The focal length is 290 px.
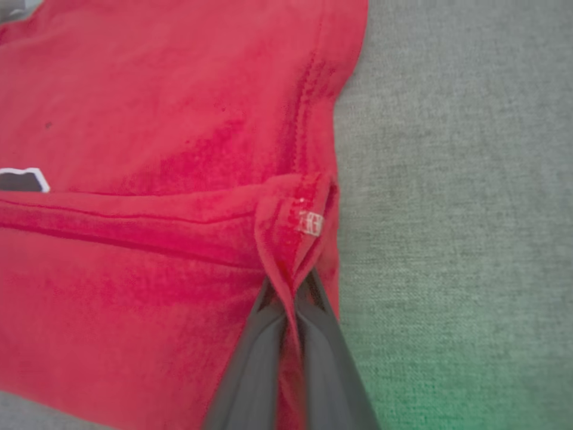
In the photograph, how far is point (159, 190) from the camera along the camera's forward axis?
11.6 centimetres

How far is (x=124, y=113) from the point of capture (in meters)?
0.13

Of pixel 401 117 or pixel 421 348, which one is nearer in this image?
pixel 421 348

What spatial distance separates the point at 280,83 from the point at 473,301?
0.10m

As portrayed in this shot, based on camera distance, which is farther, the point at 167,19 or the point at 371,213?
the point at 167,19

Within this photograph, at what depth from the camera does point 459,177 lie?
100mm

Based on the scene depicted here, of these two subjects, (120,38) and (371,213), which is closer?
(371,213)

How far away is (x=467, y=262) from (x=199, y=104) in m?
0.12

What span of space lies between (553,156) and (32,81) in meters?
0.25

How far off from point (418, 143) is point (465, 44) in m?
0.05

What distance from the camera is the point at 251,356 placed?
62mm

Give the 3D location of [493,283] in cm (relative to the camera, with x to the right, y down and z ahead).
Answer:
(6.3, 2.1, 8.9)

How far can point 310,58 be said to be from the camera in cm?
11.6

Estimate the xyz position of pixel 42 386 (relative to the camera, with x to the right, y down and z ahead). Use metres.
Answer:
(-0.089, 0.062, 0.103)

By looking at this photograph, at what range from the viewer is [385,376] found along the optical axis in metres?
0.09

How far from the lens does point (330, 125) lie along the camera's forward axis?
0.11 m

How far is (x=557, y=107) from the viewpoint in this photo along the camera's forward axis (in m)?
0.10
